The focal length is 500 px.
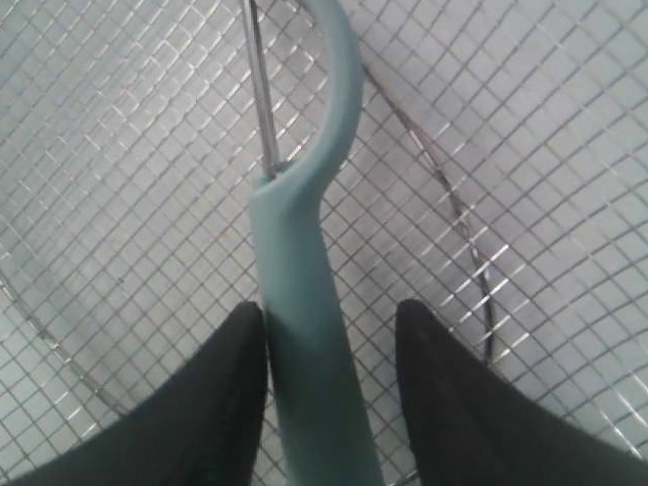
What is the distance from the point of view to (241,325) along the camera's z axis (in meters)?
0.11

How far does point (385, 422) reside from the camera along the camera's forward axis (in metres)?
0.14

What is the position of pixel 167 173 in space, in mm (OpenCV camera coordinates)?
(-49, -22, 157)

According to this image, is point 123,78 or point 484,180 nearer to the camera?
point 484,180

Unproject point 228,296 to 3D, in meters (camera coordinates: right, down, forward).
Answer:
(-0.029, 0.016, 0.150)

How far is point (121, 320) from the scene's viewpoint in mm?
159

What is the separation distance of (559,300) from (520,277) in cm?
1.1

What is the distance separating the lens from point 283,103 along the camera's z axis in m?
0.15

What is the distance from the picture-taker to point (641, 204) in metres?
0.12

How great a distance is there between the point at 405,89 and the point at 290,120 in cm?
3.5

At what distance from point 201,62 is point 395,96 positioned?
62mm

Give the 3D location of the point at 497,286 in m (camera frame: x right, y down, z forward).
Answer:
(0.046, 0.011, 0.134)

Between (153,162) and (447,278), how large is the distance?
96 mm

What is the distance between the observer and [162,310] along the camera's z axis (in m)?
0.15

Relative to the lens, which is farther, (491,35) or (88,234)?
(88,234)

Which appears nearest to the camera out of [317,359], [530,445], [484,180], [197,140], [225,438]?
[530,445]

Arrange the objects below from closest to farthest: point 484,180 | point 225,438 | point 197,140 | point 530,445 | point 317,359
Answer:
point 530,445 < point 225,438 < point 317,359 < point 484,180 < point 197,140

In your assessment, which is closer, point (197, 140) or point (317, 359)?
point (317, 359)

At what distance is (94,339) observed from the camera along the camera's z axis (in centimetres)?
16.1

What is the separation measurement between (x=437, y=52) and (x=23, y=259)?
14.6 centimetres

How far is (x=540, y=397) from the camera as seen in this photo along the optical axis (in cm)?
13.5

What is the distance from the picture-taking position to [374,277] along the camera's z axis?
141 mm

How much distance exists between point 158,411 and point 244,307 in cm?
4.0
